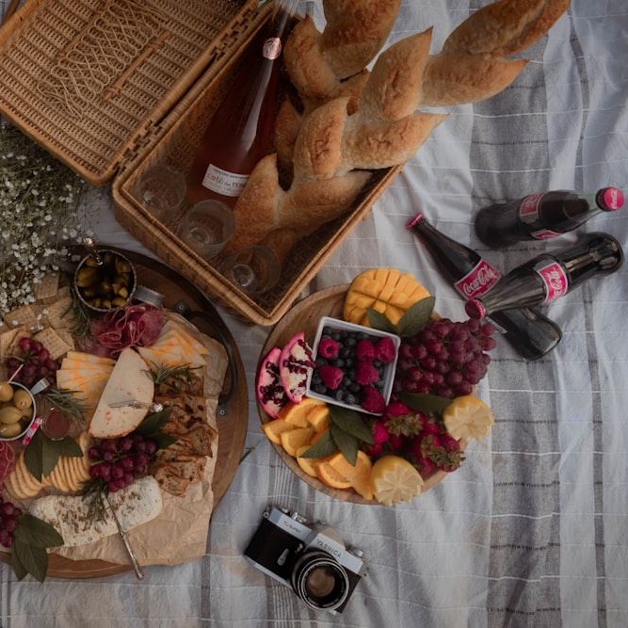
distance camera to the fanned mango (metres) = 0.766
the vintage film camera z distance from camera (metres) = 0.802
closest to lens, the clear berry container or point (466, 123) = clear berry container
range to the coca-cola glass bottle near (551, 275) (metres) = 0.828
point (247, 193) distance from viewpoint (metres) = 0.732
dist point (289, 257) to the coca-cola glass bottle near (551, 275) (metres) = 0.327
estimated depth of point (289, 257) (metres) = 0.821
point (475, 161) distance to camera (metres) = 0.900
